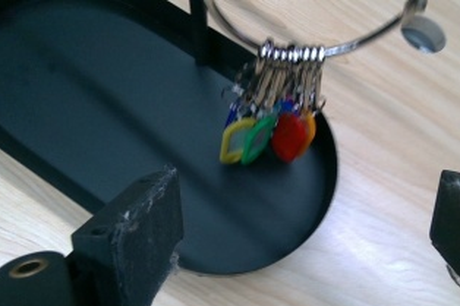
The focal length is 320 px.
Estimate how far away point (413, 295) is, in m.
0.23
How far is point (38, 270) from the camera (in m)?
0.06
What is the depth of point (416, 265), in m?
0.23
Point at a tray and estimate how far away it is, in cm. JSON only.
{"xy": [97, 103], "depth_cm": 23.6}
